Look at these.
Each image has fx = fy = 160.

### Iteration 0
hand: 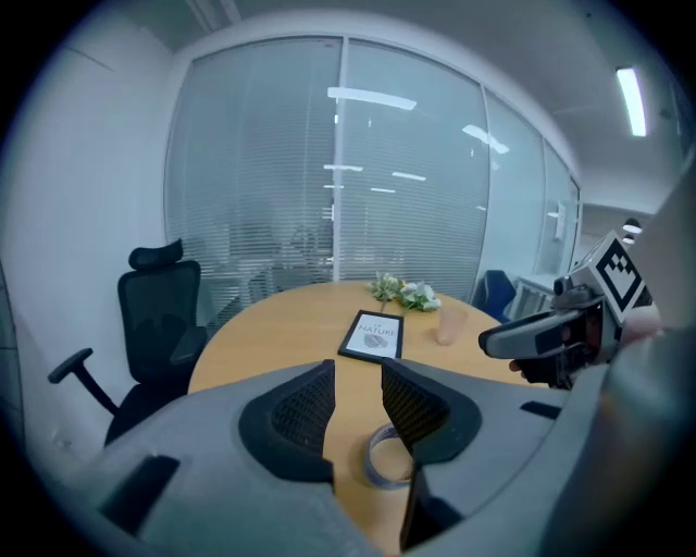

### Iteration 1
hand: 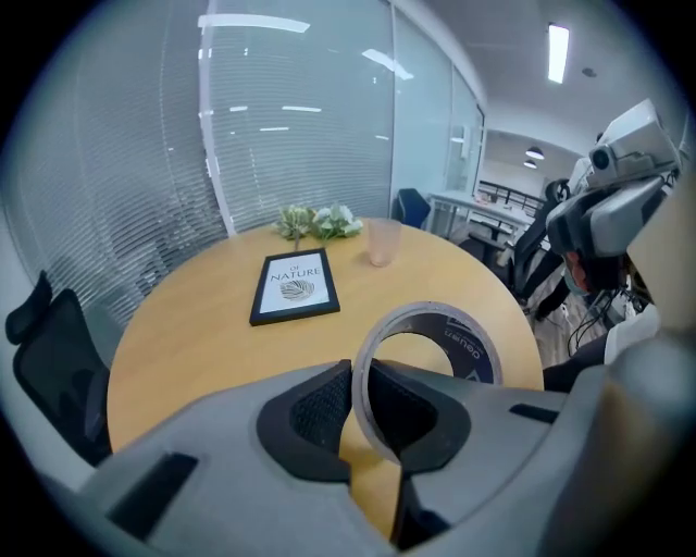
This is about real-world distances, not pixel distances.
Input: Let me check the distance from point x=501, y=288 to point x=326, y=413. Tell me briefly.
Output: The Euclidean distance from point x=501, y=288 to point x=326, y=413 measures 43.2 centimeters.
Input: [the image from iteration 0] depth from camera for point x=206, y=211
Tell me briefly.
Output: The scene depth at point x=206, y=211 is 70.7 centimeters.
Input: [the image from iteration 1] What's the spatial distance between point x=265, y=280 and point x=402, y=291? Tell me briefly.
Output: As the crow flies, point x=265, y=280 to point x=402, y=291 is 28.3 centimeters.
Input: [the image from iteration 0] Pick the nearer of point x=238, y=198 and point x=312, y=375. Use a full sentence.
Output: Between point x=238, y=198 and point x=312, y=375, the one that comes first in depth is point x=312, y=375.
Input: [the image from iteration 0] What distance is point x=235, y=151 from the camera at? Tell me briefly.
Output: The distance from the camera to point x=235, y=151 is 64.2 centimeters.
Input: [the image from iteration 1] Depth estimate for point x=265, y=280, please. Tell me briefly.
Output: The camera is separated from point x=265, y=280 by 32.2 centimeters.
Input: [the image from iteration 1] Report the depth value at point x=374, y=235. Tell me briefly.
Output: In camera coordinates, point x=374, y=235 has a depth of 34.8 centimeters.
